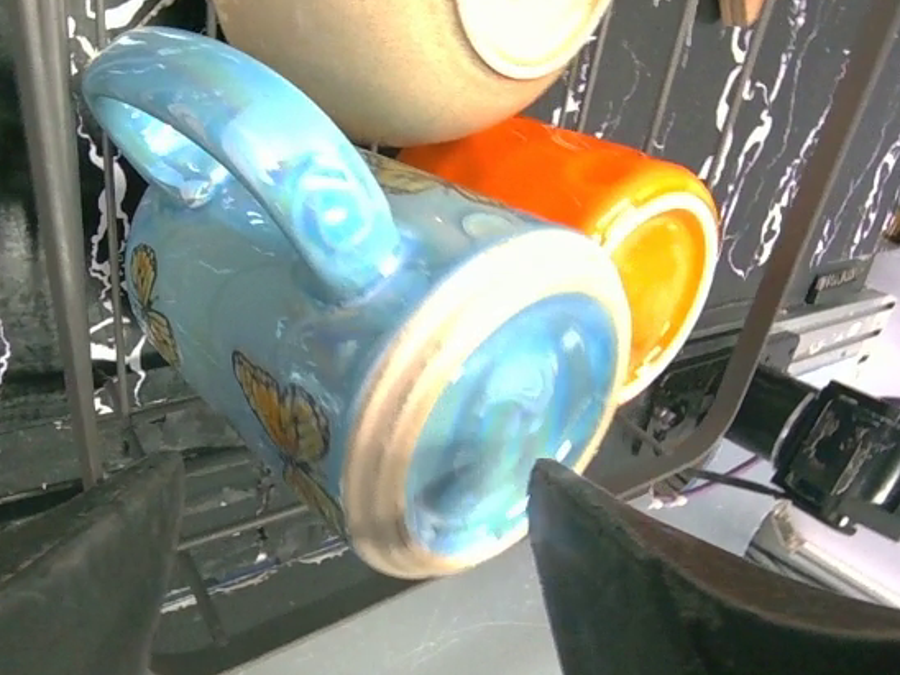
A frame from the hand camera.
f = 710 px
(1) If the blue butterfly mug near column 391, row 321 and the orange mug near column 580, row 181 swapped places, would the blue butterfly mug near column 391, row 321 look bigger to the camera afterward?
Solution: no
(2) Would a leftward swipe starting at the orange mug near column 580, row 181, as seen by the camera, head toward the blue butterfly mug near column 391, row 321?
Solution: yes
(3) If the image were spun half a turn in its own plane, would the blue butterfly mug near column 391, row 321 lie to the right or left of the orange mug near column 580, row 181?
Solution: right
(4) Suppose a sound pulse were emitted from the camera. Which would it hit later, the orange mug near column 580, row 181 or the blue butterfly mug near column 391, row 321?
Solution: the orange mug
